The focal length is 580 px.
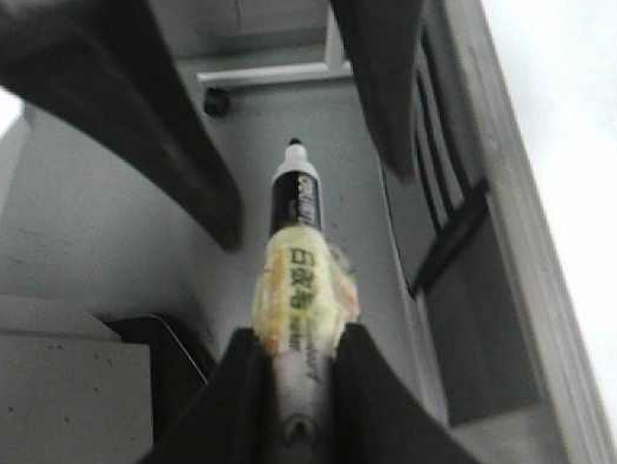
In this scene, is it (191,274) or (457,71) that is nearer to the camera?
(457,71)

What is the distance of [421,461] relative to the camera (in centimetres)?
6.9

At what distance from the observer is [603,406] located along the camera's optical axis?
0.23m

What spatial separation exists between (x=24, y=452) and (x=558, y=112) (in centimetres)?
55.7

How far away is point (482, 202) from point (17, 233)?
99.0cm

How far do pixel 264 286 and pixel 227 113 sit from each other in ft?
3.78

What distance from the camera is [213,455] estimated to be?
0.07 metres

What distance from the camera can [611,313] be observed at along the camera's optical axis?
9.07 inches

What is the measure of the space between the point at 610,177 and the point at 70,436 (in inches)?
23.57

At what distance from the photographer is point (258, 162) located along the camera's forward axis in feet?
3.93

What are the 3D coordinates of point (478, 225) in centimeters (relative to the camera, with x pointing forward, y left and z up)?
(45.2, -13.1, 0.5)

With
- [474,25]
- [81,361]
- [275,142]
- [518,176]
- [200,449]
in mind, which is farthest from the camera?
[275,142]

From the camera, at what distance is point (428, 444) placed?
0.239ft

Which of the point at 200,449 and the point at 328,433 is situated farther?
the point at 328,433

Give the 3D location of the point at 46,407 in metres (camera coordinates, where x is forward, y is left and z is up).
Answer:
(0.609, 0.271, -0.181)

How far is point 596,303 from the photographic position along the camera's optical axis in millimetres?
235

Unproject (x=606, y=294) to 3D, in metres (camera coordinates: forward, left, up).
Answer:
(0.233, -0.116, -0.024)

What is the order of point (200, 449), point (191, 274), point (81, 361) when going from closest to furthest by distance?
point (200, 449) → point (81, 361) → point (191, 274)

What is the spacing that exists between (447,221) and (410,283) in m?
0.17

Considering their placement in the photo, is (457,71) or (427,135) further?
(427,135)

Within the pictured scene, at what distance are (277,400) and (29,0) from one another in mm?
78

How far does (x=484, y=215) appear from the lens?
0.43m

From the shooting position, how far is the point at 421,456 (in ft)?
0.23
